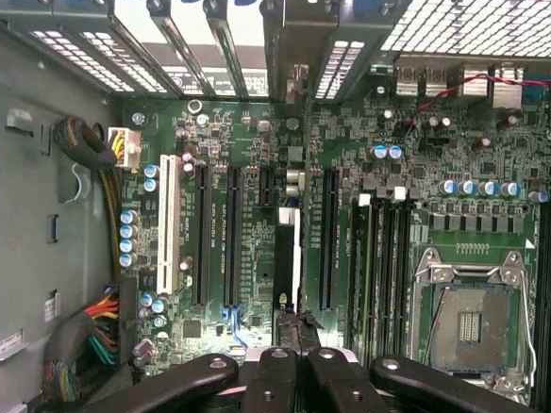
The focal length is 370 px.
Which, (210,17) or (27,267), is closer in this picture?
(210,17)

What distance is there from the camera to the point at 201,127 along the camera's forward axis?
9.55 inches

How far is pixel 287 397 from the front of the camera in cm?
8.3

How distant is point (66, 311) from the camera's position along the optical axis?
0.197 m

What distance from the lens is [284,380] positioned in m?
0.092

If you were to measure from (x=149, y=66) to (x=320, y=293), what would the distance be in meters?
0.166

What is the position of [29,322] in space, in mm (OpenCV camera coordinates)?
(-113, 53, 169)

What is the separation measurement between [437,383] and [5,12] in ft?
0.602

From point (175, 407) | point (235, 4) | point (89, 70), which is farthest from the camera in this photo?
point (89, 70)

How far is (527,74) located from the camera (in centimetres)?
22.0

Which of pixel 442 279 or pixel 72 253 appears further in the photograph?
pixel 442 279

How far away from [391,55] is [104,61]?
15.1 centimetres

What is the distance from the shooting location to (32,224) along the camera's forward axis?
0.556 feet

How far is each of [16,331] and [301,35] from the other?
173mm

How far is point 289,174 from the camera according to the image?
0.183m

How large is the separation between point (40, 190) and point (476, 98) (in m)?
0.241

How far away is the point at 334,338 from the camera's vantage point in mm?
241

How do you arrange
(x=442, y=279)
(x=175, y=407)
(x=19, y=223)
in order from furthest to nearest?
(x=442, y=279), (x=19, y=223), (x=175, y=407)

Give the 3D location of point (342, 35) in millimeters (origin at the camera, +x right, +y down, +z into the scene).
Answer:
(26, -65, 142)

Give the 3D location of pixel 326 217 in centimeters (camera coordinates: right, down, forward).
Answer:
(3.3, 0.7, 24.0)

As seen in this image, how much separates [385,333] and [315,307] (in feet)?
0.161

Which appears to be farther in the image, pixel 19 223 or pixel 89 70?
pixel 89 70

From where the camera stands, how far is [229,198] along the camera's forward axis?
241 mm
